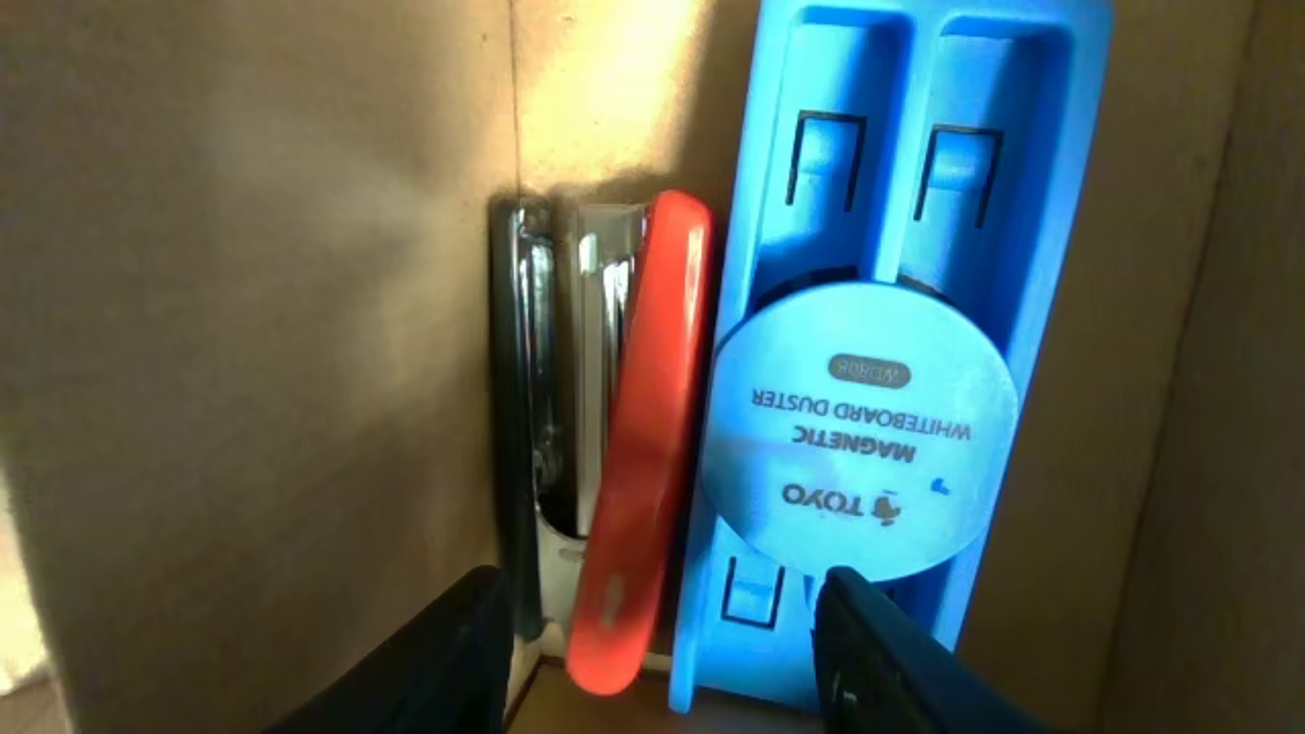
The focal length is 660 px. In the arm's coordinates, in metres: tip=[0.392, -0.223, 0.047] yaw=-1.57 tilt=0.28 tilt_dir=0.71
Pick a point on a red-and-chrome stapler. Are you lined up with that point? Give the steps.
Red-and-chrome stapler: at (618, 459)
Spot straight below the gripper: (681, 511)
Gap right in the picture ≈ -0.012 m
Gap up in the picture ≈ 0.009 m
Picture right, in the arm's axes = (cos(yaw), sin(yaw)) = (cos(-1.57), sin(-1.57)) = (0.001, -1.000)
Picture up, in the arm's axes = (-sin(yaw), cos(yaw)) = (1.000, 0.001)
Move = gap right × picture right + gap up × picture up = -0.012 × (0.001, -1.000) + 0.009 × (1.000, 0.001) = (0.009, 0.012) m
New position = tip + move = (0.392, -0.223) + (0.009, 0.012) = (0.401, -0.211) m
Distance to move = √(0.009² + 0.012²) = 0.015 m
Lined up (within 0.02 m)? 0.015 < 0.02, so yes
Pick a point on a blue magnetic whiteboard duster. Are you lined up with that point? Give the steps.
Blue magnetic whiteboard duster: at (892, 306)
Spot straight below the gripper: (681, 511)
Gap right in the picture ≈ 0.033 m
Gap up in the picture ≈ 0.040 m
Picture right, in the arm's axes = (cos(yaw), sin(yaw)) = (cos(-1.57), sin(-1.57)) = (0.001, -1.000)
Picture up, in the arm's axes = (-sin(yaw), cos(yaw)) = (1.000, 0.001)
Move = gap right × picture right + gap up × picture up = 0.033 × (0.001, -1.000) + 0.040 × (1.000, 0.001) = (0.040, -0.033) m
New position = tip + move = (0.392, -0.223) + (0.040, -0.033) = (0.432, -0.256) m
Distance to move = √(0.040² + (-0.033)²) = 0.052 m
Lined up (within 0.02 m)? 0.052 ≥ 0.02, so no
